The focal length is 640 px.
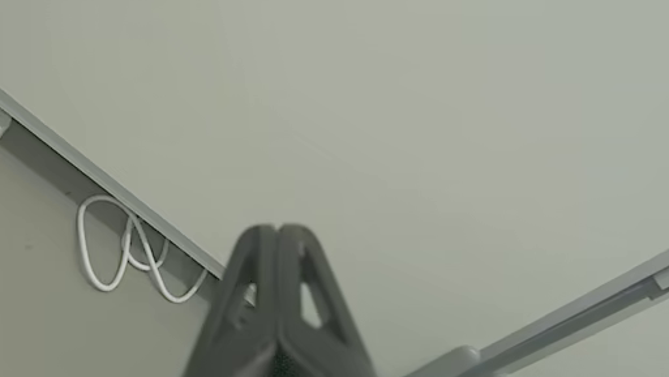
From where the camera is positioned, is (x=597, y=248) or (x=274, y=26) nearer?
(x=274, y=26)

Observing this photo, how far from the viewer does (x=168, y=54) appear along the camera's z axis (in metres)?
0.695

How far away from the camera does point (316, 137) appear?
750mm

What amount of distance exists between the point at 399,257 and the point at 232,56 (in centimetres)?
34.3

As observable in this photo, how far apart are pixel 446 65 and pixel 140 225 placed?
1.572 feet

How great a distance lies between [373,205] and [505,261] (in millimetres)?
195

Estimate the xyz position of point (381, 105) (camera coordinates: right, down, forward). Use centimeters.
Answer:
(5.3, -9.5, 72.7)

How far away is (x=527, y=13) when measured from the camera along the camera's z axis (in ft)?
2.201

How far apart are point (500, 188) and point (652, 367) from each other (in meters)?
0.404

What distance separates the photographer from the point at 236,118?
738 mm

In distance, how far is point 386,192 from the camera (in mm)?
792

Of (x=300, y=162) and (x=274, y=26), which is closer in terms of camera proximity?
(x=274, y=26)

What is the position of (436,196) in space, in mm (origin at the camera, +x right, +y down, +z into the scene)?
(125, 9, 794)

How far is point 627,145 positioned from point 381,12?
329 millimetres

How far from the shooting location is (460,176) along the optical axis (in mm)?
779

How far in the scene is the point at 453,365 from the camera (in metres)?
0.951

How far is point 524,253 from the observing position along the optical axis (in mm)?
839

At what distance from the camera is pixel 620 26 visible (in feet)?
2.225

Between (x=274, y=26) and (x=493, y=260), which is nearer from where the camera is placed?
(x=274, y=26)

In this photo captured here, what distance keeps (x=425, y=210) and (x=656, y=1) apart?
0.335 m

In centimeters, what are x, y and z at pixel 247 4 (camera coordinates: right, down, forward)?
(-9.2, -19.4, 66.6)
